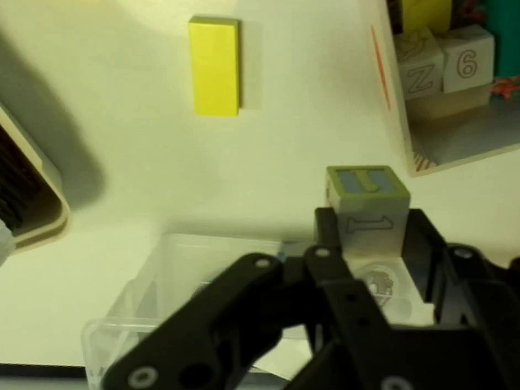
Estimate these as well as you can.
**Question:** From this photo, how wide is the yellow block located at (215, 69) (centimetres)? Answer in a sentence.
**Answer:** The width of the yellow block located at (215, 69) is 3.1 centimetres.

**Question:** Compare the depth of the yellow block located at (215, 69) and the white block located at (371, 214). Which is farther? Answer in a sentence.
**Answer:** Depth comparison of the yellow block located at (215, 69) and the white block located at (371, 214): the farther is the yellow block.

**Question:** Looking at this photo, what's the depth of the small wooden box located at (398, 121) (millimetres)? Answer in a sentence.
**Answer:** The range from the camera to the small wooden box located at (398, 121) is 235 millimetres.

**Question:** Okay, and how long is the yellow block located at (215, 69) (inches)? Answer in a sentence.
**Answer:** A ruler laid along the yellow block located at (215, 69) would read about 2.4 inches.

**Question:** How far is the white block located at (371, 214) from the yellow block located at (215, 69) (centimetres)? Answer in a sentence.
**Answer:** Measured in 3D, the distance from the white block located at (371, 214) to the yellow block located at (215, 69) is 15.6 centimetres.

